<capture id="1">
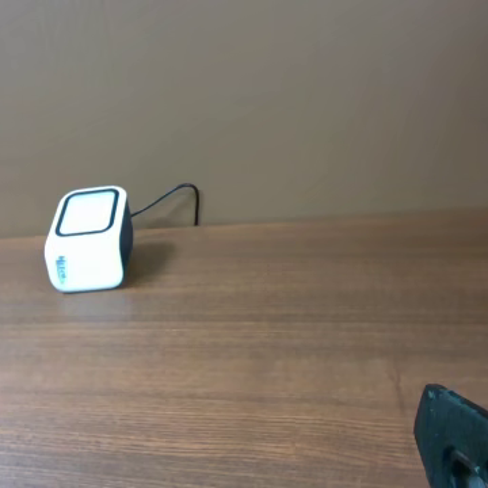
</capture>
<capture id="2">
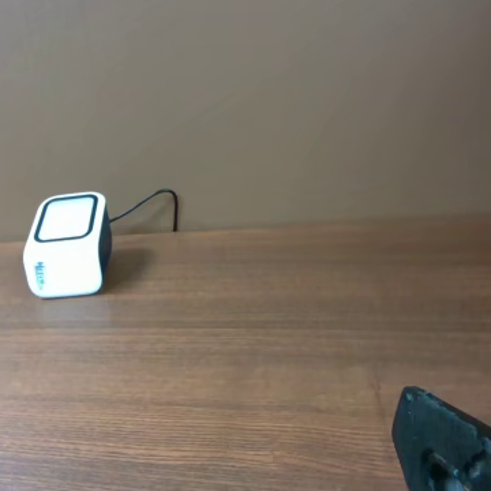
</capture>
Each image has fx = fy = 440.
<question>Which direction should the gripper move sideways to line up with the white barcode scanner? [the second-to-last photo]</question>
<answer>left</answer>
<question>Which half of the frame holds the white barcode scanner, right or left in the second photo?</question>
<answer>left</answer>
